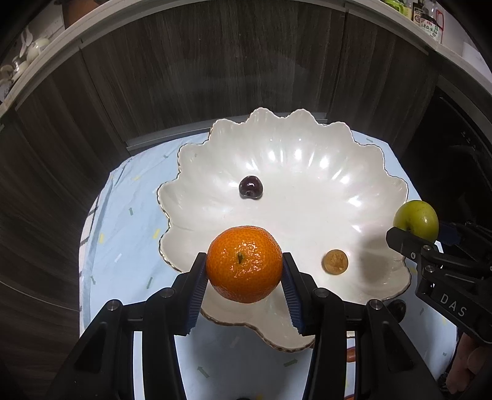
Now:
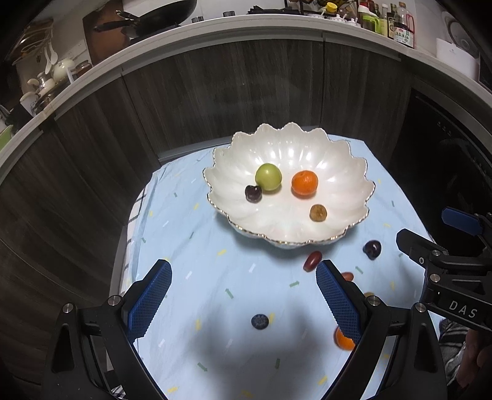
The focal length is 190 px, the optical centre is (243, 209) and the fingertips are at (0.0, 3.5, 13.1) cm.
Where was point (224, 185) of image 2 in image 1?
[195, 207]
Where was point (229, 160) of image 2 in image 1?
[205, 164]
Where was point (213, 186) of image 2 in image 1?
[172, 216]
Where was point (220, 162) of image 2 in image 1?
[188, 169]
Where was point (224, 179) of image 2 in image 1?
[194, 198]
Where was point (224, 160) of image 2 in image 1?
[197, 164]
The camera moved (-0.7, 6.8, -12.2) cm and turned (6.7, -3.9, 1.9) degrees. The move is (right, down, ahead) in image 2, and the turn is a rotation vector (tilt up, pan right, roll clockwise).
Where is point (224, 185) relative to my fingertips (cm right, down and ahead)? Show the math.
In image 1: (195, 207)
Lens distortion: small
With the camera's turn undone = (195, 207) rotated by (-6.7, 3.9, -1.9) degrees = (209, 231)
Disparity in y = 231 - 185 = 46 px
Pixels from centre = 231 - 209 = 22 px
Depth = (focal length × move down - pixels from centre × move ahead) / disparity = (190 × 6.8 - 22 × (-12.2)) / 46 = (1292 - (-268.4)) / 46 = 1560.4 / 46 = 33.9 cm
Right of the camera = (x - centre x) × depth / focal length = (224 - 243) × 33.9 / 190 = -3.4 cm
Down from the camera = (y - centre y) × depth / focal length = (185 - 209) × 33.9 / 190 = -4.3 cm
From the fingertips = (right, down, depth) - fingertips = (-3.4, -4.3, 33.9) - (0.0, 3.5, 13.1) = (-3.4, -7.8, 20.8) cm
Between the fingers? no
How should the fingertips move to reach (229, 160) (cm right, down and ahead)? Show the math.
In image 1: (205, 164)
Lens distortion: small
With the camera's turn undone = (205, 164) rotated by (-6.7, 3.9, -1.9) degrees = (218, 188)
Disparity in y = 188 - 160 = 28 px
Pixels from centre = 188 - 209 = -21 px
Depth = (focal length × move down - pixels from centre × move ahead) / disparity = (190 × 6.8 - (-21) × (-12.2)) / 28 = (1292 - 256.2) / 28 = 1035.8 / 28 = 37.0 cm
Right of the camera ≈ -2.7 cm
Down from the camera ≈ -9.8 cm
From the fingertips = (right, down, depth) - fingertips = (-2.7, -9.8, 37.0) - (0.0, 3.5, 13.1) = (-2.7, -13.3, 23.9) cm
Between the fingers? no
